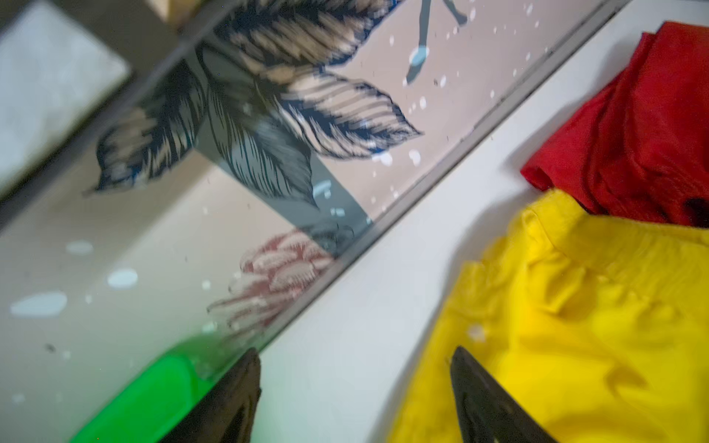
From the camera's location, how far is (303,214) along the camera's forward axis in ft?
1.13

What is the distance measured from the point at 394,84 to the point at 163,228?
0.30 metres

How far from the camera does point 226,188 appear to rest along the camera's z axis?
270 millimetres

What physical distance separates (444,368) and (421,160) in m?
0.28

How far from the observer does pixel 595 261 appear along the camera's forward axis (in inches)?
9.94

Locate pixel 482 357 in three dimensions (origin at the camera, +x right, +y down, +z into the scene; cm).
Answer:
(13.5, 13.9, 26.1)

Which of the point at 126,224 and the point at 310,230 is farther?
the point at 310,230

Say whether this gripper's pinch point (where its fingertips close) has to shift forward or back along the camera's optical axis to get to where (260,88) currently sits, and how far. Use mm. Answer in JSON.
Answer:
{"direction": "forward", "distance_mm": 140}

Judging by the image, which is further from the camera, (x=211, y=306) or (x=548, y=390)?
(x=211, y=306)

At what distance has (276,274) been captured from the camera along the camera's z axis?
37.9 cm

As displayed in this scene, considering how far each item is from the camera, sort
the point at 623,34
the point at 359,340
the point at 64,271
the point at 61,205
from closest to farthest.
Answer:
1. the point at 61,205
2. the point at 64,271
3. the point at 359,340
4. the point at 623,34

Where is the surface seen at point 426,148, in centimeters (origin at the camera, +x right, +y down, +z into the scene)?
(11.7, -10.1, 39.8)

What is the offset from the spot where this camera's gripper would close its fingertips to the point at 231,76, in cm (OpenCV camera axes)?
(-10.5, -16.5, 12.3)

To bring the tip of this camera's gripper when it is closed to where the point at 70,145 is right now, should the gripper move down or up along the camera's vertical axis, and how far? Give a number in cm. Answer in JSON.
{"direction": "up", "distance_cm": 6.9}

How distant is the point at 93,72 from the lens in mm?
62

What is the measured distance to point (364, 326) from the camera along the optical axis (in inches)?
13.20

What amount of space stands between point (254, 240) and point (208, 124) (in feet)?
0.48

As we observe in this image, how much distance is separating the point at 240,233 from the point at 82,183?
0.463 ft

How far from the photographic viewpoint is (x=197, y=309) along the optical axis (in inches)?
13.30

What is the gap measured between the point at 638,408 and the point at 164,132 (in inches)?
18.14

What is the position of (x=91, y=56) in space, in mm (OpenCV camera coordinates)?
(-64, -36, 60)

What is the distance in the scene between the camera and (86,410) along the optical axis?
0.33m

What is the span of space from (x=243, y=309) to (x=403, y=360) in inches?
9.64

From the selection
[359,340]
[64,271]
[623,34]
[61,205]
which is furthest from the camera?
[623,34]

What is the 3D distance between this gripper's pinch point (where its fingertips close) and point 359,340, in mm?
257

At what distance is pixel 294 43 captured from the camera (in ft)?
0.75

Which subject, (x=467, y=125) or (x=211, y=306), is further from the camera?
(x=467, y=125)
